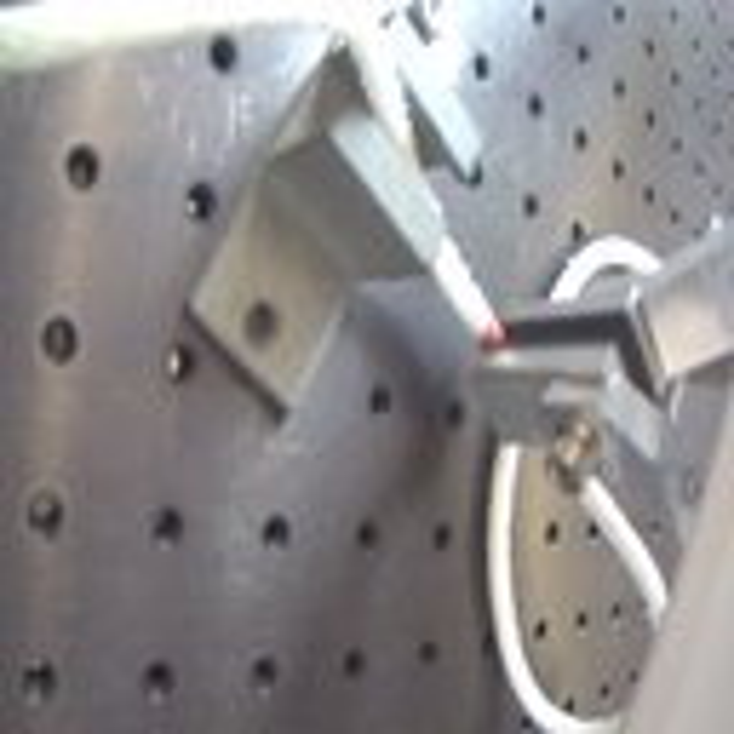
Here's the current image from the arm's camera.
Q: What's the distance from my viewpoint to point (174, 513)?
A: It's roughly 11.6 cm from the lens.
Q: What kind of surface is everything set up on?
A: It is a grey metal board with rows of round holes.
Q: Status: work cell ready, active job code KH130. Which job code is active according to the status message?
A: The active job code is KH130.
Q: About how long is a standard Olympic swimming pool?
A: A standard Olympic swimming pool is 50 metres long.
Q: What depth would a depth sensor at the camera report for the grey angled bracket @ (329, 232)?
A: The camera is 12.3 cm from the grey angled bracket @ (329, 232).
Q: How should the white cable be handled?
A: Gently, without sharp bends.
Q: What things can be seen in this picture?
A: There are grey metal brackets, a white cable, a pale strip with a red tip, gripper-like metal parts and a metal board full of holes.
